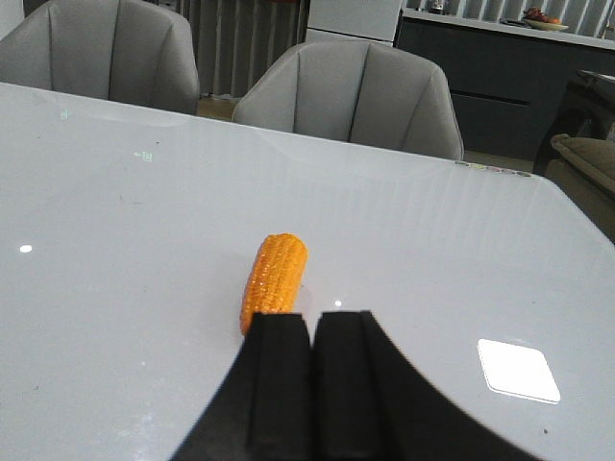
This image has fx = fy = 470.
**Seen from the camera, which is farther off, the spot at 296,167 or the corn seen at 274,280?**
spot at 296,167

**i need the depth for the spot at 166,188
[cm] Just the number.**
59.8

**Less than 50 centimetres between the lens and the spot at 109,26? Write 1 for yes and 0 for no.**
0

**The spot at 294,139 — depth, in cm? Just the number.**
86.0

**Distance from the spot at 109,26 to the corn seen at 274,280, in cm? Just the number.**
105.2

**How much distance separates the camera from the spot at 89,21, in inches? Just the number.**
45.5

